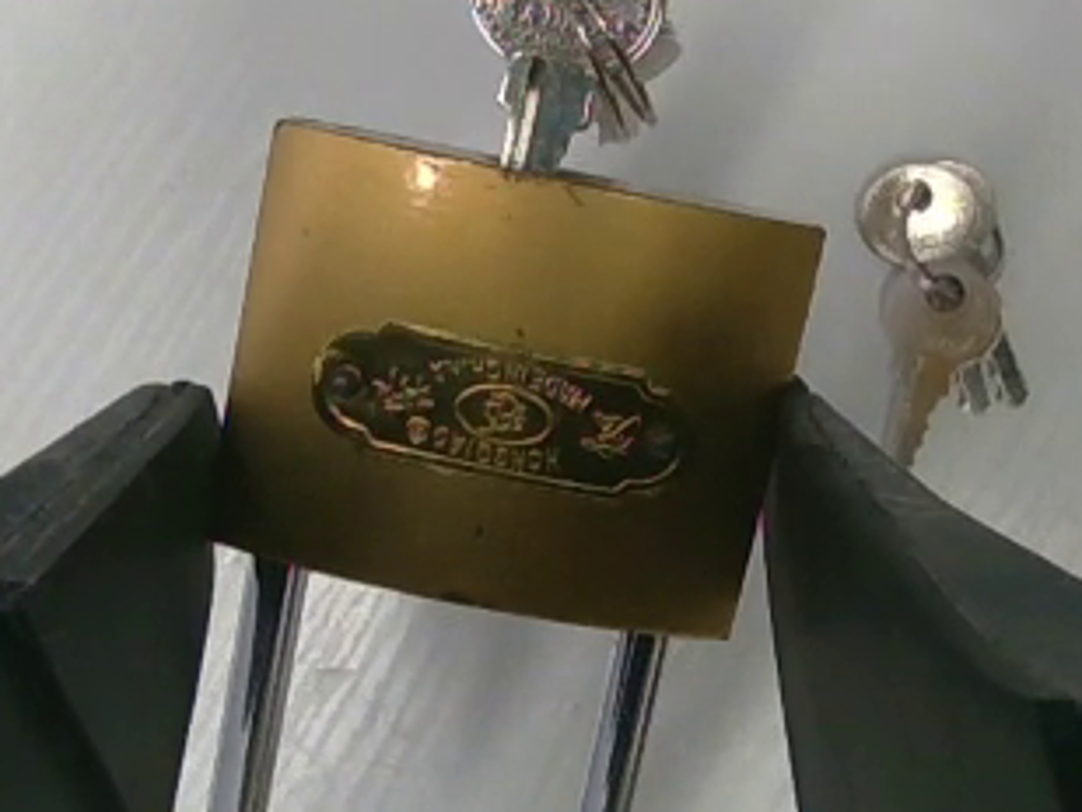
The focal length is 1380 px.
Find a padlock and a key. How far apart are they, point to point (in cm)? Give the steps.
Padlock: at (505, 379), depth: about 13.5 cm
Key: at (569, 36), depth: about 14.1 cm
Difference in the image plane: about 3.5 cm
Depth difference = 14.1 - 13.5 = 0.6 cm
Total distance = sqrt(difference in the image plane^2 + depth difference^2) = sqrt(3.5^2 + 0.6^2) = 3.6 cm
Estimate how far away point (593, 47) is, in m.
0.141
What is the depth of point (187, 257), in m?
0.248
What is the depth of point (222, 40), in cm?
25.1
